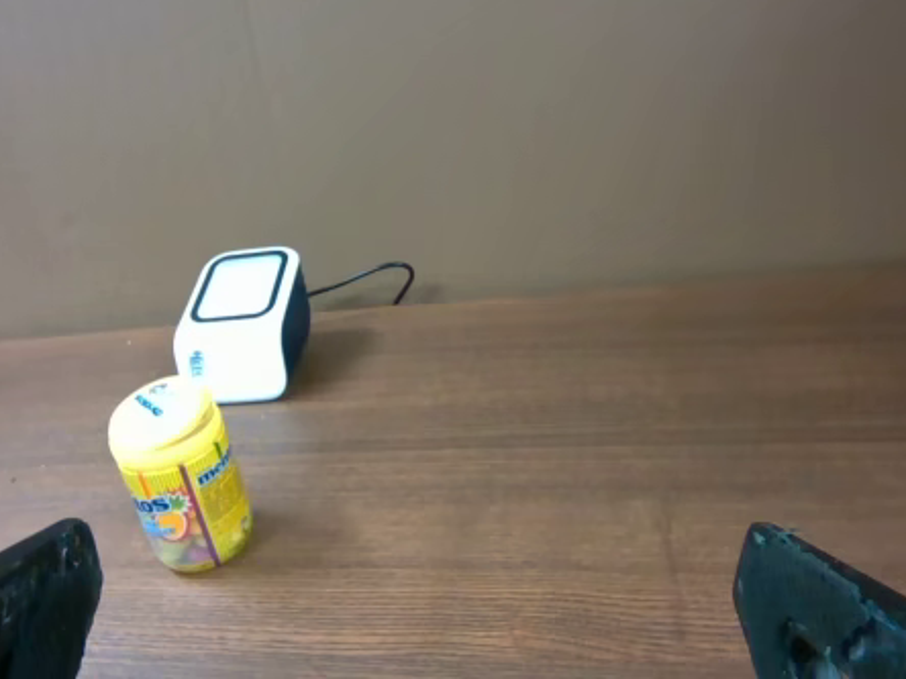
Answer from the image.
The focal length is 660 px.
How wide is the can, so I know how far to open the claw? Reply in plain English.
In reality, the can is 5.2 centimeters wide.
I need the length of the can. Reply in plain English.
End to end, the can spans about 10.4 centimeters.
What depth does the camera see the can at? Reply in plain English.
The distance between the lens and the can is 32.6 centimeters.
